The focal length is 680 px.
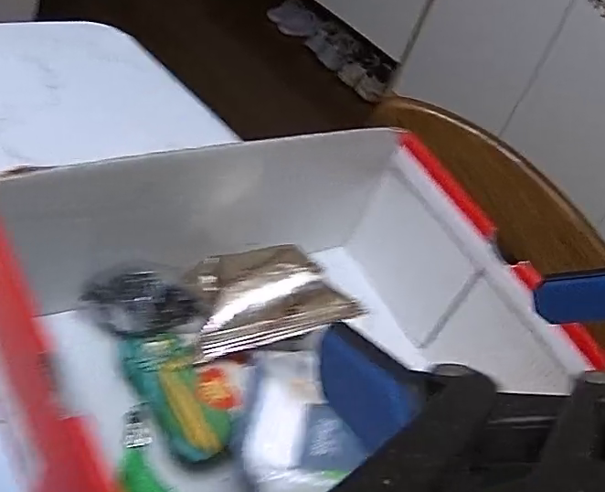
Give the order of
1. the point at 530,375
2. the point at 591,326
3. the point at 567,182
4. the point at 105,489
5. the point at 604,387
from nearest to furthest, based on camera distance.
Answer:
1. the point at 604,387
2. the point at 105,489
3. the point at 530,375
4. the point at 591,326
5. the point at 567,182

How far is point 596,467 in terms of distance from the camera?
7.6cm

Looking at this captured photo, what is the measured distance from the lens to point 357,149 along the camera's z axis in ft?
1.432

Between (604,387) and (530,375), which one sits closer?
(604,387)

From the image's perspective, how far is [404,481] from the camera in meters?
0.076

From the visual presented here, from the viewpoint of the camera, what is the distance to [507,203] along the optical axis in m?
0.673

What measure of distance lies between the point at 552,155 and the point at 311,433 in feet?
5.844

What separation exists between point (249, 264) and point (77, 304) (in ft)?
0.337

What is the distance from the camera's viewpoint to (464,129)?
682 millimetres

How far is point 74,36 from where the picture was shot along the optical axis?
1.939 feet

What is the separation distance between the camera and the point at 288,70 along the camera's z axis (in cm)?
233.5

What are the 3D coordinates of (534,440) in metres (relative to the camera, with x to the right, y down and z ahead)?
(0.036, 0.029, 0.095)

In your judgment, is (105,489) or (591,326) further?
(591,326)

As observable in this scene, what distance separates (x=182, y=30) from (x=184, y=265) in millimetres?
2038

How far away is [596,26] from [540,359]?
1.608m

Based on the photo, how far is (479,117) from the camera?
2053 mm

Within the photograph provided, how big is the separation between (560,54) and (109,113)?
161.5 centimetres

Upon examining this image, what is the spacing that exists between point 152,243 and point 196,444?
0.120 m

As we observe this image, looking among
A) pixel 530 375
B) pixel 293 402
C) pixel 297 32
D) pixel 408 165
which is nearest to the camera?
pixel 293 402

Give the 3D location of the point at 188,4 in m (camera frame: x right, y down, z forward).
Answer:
(-0.408, -0.909, 2.444)

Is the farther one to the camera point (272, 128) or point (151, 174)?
point (272, 128)

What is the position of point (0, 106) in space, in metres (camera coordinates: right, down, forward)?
(-0.232, -0.107, 0.485)

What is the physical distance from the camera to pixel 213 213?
0.395m
